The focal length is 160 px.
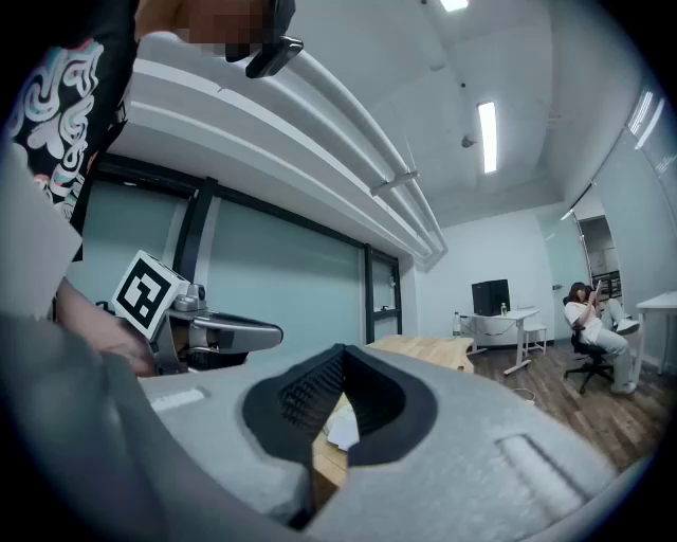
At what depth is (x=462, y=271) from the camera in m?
2.705

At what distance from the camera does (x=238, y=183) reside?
827 mm

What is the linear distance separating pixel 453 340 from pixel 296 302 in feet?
4.288

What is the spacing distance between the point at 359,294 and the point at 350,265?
36.8cm

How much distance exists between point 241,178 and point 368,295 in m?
1.647

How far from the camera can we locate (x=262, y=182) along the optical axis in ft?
2.795

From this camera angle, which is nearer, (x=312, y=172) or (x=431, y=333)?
(x=312, y=172)

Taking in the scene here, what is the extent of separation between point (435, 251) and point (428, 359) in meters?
2.809

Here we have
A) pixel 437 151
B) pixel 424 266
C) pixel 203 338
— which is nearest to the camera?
pixel 203 338

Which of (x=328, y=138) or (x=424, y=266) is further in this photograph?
(x=424, y=266)

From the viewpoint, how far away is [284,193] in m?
0.971

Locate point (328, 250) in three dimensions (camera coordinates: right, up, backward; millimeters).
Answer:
(-131, 173, -1586)

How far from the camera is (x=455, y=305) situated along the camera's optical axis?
2676 mm

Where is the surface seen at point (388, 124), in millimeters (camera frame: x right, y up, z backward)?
(654, 1990, -1740)

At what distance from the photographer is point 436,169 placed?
97.57 inches

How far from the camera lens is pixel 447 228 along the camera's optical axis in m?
3.021

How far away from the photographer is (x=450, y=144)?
1901mm
